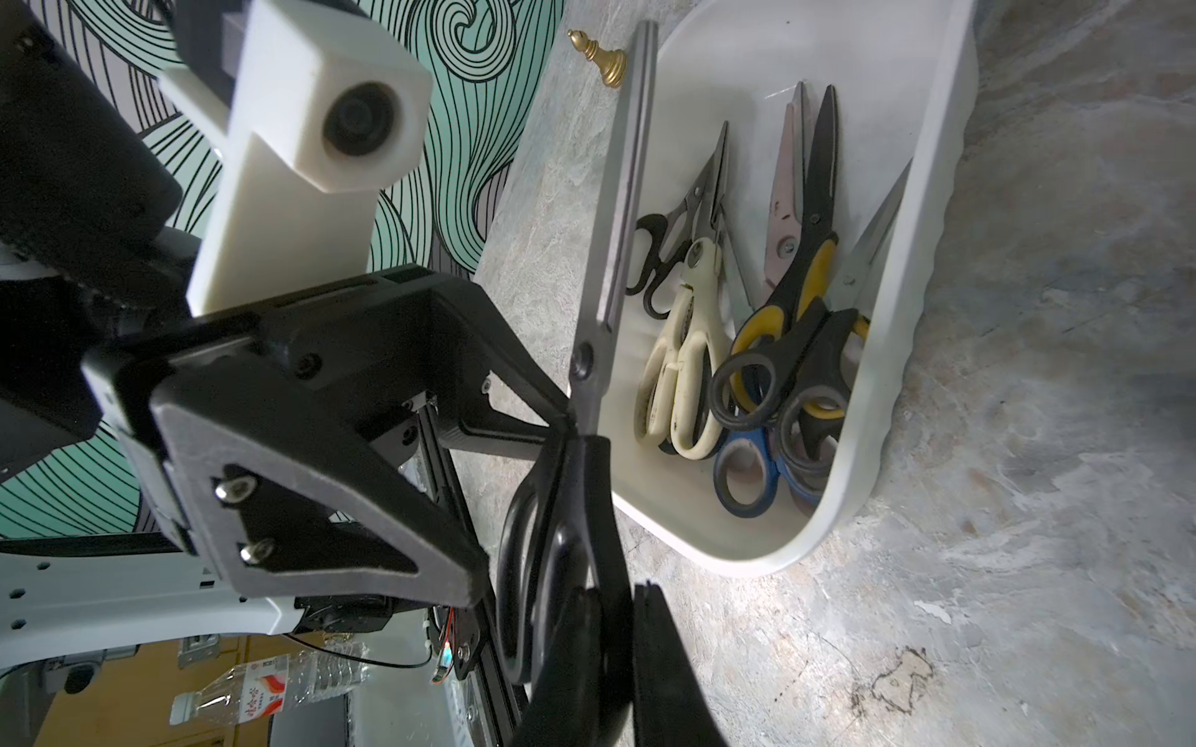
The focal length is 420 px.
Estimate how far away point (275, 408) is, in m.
0.11
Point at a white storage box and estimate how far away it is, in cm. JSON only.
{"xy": [894, 53], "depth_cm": 20.2}
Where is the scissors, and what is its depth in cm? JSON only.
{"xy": [691, 343], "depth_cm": 23.4}
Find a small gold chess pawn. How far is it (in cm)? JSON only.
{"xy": [612, 60], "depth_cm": 36.8}
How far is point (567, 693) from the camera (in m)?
0.07
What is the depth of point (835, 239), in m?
0.20
